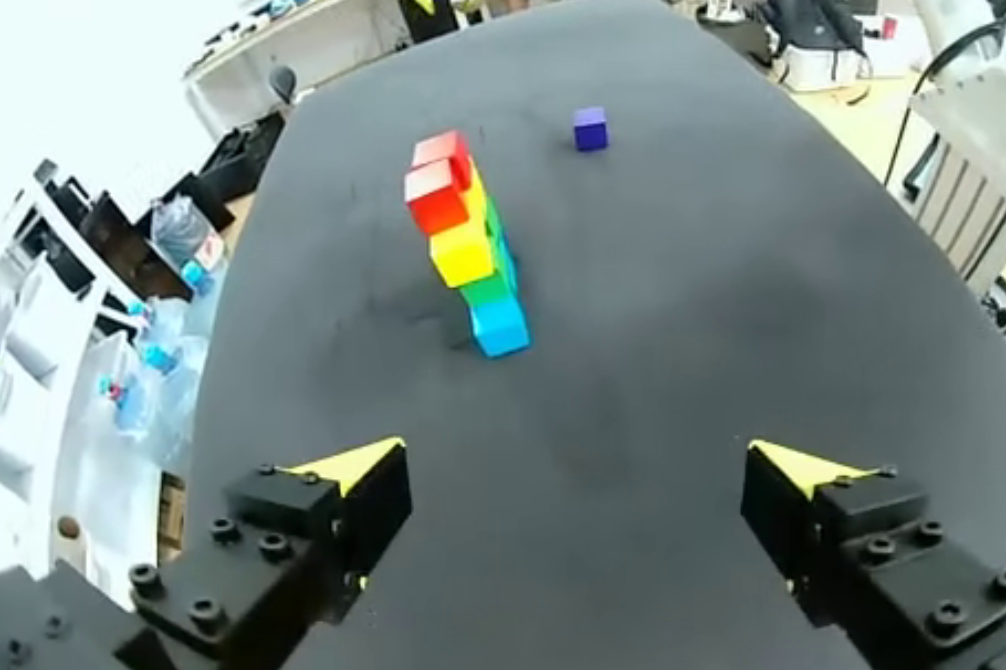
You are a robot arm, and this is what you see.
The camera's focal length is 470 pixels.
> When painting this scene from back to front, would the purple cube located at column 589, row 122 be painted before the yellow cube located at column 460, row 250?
yes
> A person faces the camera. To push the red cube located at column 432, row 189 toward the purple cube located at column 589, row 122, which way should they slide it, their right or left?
left
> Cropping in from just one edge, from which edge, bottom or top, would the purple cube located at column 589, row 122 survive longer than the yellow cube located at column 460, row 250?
bottom
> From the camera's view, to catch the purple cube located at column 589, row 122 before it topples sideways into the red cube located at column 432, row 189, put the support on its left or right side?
left
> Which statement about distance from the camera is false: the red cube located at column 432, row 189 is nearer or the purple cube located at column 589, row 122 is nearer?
the purple cube is nearer
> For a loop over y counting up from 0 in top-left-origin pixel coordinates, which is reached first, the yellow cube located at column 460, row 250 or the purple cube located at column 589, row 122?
the purple cube
